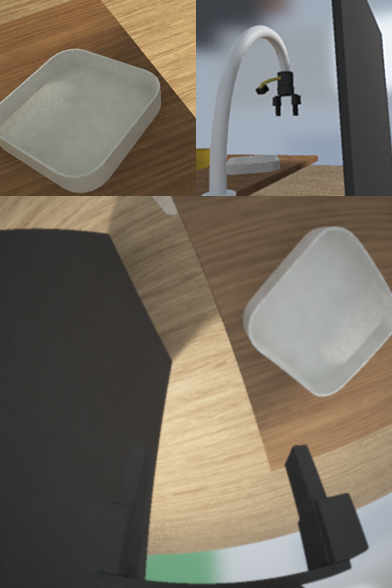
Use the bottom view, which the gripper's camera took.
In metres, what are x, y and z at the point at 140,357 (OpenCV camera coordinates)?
(-0.224, -0.137, 0.868)

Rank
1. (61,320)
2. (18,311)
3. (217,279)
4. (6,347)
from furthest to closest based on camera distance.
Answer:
1. (61,320)
2. (18,311)
3. (6,347)
4. (217,279)

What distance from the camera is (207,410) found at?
59.74 inches

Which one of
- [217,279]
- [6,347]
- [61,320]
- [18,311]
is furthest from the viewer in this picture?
[61,320]

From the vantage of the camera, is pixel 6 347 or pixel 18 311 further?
pixel 18 311

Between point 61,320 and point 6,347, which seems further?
point 61,320

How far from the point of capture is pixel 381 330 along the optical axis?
0.28 meters

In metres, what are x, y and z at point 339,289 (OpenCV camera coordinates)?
(0.211, -0.154, 0.257)

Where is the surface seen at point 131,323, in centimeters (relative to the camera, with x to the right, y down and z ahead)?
(-27.2, -28.1, 87.1)

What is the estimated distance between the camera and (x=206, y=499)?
90.40 inches

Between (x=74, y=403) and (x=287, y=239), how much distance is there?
49.8 cm

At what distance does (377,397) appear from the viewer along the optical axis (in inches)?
15.03

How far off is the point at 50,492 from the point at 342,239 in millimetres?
605

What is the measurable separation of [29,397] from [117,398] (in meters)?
0.31

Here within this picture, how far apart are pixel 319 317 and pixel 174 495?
92.37 inches

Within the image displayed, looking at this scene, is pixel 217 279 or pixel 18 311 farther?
pixel 18 311

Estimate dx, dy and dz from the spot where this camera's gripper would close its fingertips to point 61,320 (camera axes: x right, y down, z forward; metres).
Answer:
(-0.348, -0.218, 0.322)

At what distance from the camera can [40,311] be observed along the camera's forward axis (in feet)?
1.28

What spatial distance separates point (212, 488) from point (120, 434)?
6.019 feet

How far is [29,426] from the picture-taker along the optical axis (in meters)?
0.31

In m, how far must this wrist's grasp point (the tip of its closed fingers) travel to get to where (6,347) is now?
0.41

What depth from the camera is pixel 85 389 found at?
1.619ft

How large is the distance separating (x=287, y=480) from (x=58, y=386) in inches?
91.78

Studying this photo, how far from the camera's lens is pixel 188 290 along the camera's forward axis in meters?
1.05

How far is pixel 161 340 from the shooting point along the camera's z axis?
3.985 ft
